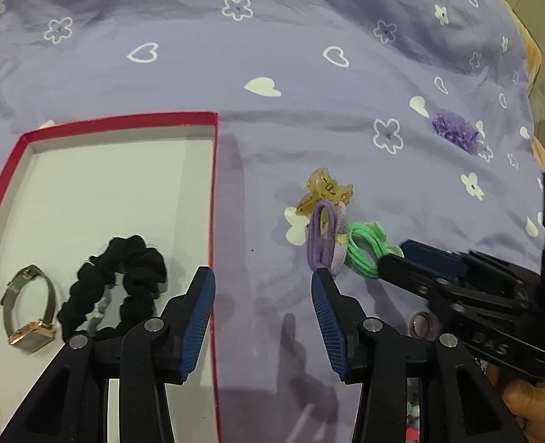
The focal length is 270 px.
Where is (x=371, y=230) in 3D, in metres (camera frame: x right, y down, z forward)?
(0.074, 0.007, 0.190)

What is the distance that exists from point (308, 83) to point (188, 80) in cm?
13.1

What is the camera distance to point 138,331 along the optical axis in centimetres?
7.2

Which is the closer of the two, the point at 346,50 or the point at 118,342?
the point at 118,342

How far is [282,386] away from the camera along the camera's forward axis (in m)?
0.144

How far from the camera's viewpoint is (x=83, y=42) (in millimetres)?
206

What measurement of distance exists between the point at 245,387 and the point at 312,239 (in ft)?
0.363

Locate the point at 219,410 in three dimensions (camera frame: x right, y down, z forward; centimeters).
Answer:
(-3.1, 11.4, 12.9)

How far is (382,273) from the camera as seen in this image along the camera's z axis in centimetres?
16.8

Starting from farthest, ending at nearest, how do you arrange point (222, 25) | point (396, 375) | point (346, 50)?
1. point (346, 50)
2. point (222, 25)
3. point (396, 375)

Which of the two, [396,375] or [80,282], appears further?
[80,282]

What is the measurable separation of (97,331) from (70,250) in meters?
0.070

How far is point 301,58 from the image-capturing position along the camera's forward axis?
28.3 centimetres

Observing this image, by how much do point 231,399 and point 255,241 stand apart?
0.109m

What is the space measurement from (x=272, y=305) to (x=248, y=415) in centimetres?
7.6

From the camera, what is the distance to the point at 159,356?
68mm

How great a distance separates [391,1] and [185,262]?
1.549 ft

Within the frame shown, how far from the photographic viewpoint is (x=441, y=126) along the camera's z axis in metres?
0.300

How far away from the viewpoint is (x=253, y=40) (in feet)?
0.889

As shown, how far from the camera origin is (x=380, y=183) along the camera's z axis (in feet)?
0.767

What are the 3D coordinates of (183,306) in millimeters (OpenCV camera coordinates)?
(-32, 31, 88)

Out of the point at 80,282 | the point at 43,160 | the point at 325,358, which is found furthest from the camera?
the point at 43,160

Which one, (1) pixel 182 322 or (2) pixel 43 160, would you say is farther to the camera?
(2) pixel 43 160
